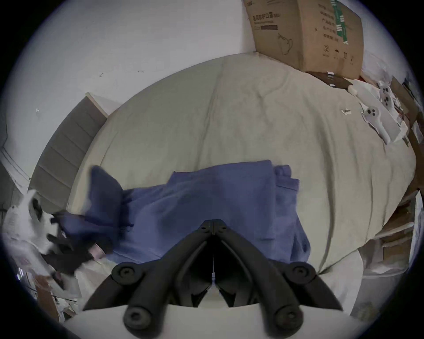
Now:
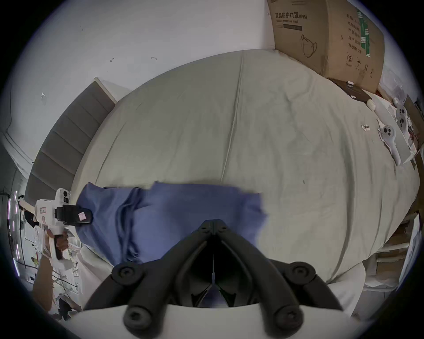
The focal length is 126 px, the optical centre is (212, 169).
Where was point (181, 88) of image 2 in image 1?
[164, 98]
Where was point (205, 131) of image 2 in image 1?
[182, 135]
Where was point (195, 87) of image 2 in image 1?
[177, 96]
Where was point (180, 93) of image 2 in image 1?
[163, 103]
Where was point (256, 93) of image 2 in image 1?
[230, 94]
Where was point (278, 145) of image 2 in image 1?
[247, 139]
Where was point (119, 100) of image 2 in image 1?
[110, 114]
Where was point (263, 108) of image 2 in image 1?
[235, 107]
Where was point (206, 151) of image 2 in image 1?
[182, 152]
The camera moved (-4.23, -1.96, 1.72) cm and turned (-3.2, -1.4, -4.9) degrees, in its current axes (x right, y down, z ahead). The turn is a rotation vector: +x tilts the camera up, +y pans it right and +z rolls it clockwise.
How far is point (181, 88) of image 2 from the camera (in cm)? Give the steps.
In image 1: (164, 98)
Lens distortion: too large to triangulate
Estimated depth ~ 44.5 cm
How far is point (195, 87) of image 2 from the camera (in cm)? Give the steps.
In image 1: (177, 96)
Lens distortion: too large to triangulate
Estimated depth ~ 40.6 cm
